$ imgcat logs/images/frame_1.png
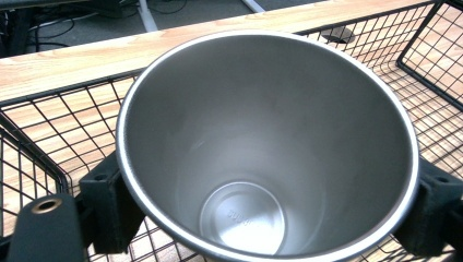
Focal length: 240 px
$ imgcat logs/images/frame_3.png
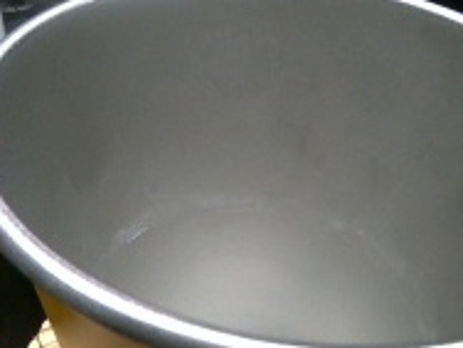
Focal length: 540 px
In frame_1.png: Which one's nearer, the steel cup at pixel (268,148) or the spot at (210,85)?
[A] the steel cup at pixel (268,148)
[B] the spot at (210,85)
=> B
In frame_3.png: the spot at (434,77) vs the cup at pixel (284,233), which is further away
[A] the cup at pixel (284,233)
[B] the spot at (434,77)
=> A
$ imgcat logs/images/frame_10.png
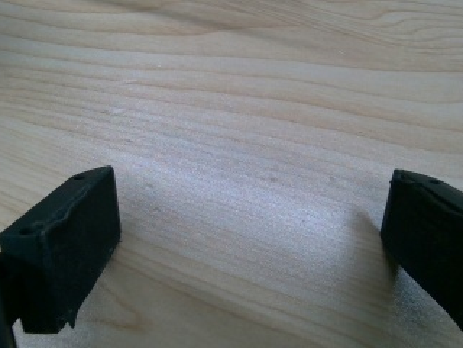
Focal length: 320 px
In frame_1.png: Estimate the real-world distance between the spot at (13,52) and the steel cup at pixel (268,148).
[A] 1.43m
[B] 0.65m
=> A
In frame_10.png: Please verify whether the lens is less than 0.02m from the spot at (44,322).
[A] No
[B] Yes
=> A
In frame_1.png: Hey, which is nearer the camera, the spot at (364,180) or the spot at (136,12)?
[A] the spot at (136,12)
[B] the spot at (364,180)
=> B
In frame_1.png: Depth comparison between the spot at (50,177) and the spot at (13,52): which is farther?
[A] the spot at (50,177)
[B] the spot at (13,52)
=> B
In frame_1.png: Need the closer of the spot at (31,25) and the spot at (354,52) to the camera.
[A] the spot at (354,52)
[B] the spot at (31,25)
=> A
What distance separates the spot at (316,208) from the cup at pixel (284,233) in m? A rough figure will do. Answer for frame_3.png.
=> 0.01m.
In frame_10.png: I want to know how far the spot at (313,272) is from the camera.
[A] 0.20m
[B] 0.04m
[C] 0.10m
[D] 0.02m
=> C
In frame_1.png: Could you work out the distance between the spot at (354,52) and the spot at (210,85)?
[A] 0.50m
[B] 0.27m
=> B
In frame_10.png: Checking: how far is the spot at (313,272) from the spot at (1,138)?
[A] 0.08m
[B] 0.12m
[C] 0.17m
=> B
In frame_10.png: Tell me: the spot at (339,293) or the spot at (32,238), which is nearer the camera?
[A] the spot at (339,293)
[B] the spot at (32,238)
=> B
